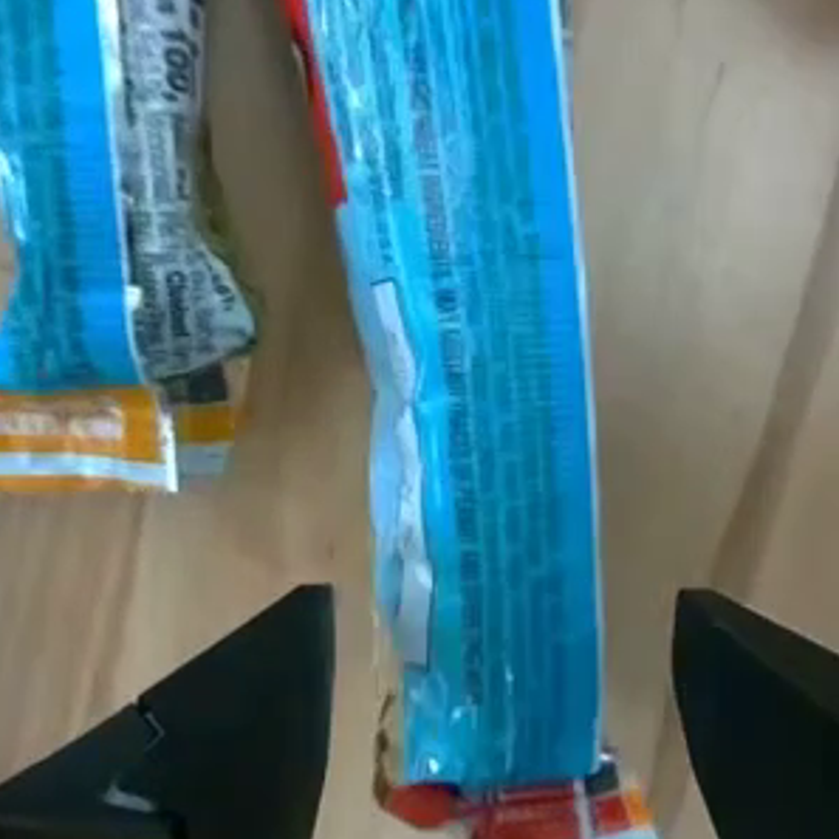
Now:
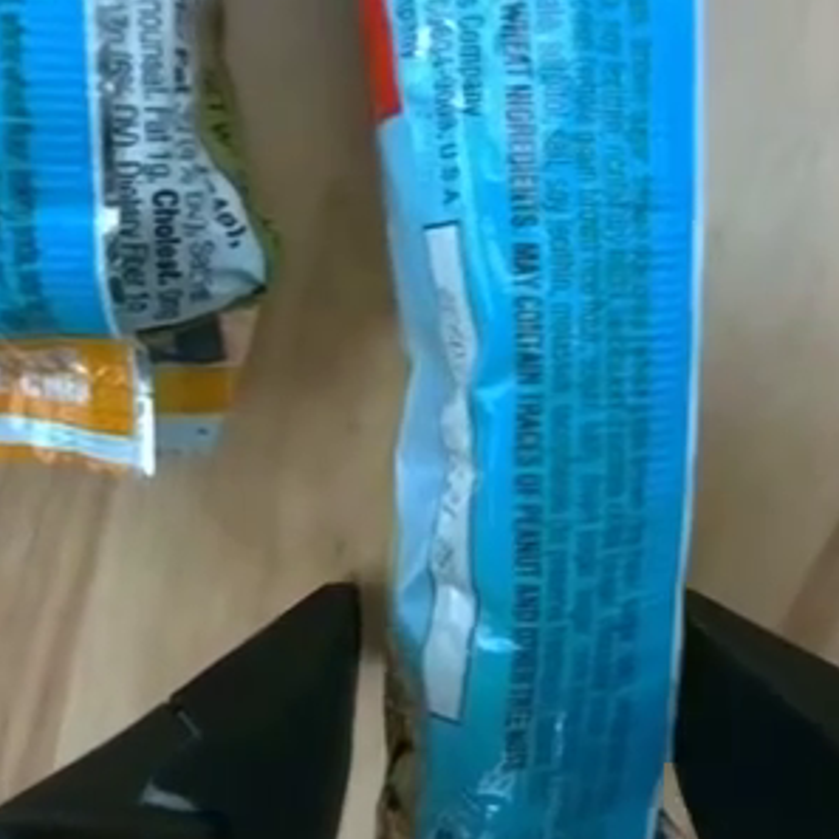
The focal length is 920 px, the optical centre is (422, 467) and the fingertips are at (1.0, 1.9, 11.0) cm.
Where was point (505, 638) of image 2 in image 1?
[455, 594]
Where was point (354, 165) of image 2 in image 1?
[319, 241]
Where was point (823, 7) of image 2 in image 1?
[676, 92]
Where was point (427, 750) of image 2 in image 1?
[407, 695]
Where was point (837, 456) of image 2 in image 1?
[732, 441]
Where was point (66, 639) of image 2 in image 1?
[113, 636]
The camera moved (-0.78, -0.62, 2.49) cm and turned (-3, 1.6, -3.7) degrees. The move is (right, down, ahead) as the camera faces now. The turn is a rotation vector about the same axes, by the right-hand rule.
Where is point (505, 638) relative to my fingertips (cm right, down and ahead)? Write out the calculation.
In image 1: (455, 594)
Lens distortion: small
Corrected for the turn = (455, 594) rotated by (3, -1.6, 3.7) degrees = (423, 546)
Parallax in y = 546 − 638 = -92 px
Pixels from centre = 546 − 467 = 79 px
Depth = (focal length × move down − pixels from centre × move ahead) / parallax = (920 × (-0.62) − 79 × 2.49) / (-92) = (-570.4 − 196.71) / (-92) = -767.11 / (-92) = 8.3 cm
Right of the camera = (x − centre x) × depth / focal length = (505 − 422) × 8.3 / 920 = 0.7 cm
Down from the camera = (y − centre y) × depth / focal length = (638 − 467) × 8.3 / 920 = 1.5 cm
From the fingertips = (right, down, depth) − fingertips = (0.7, 1.5, 8.3) − (1.0, 1.9, 11.0) = (-0.3, -0.4, -2.7) cm
Would closing now pinch that exact spot? maybe
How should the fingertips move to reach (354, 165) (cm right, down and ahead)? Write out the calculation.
In image 1: (319, 241)
Lens distortion: small
Corrected for the turn = (319, 241) rotated by (3, -1.6, 3.7) degrees = (308, 181)
Parallax in x = 308 − 354 = -46 px
Pixels from centre = 308 − 422 = -114 px
Depth = (focal length × move right − pixels from centre × move ahead) / parallax = (920 × (-0.78) − (-114) × 2.49) / (-46) = (-717.6 − (-283.86)) / (-46) = -433.74 / (-46) = 9.4 cm
Right of the camera = (x − centre x) × depth / focal length = (354 − 422) × 9.4 / 920 = -0.7 cm
Down from the camera = (y − centre y) × depth / focal length = (165 − 467) × 9.4 / 920 = -3.1 cm
From the fingertips = (right, down, depth) − fingertips = (-0.7, -3.1, 9.4) − (1.0, 1.9, 11.0) = (-1.7, -5.0, -1.6) cm
Would closing now pinch that exact spot? no
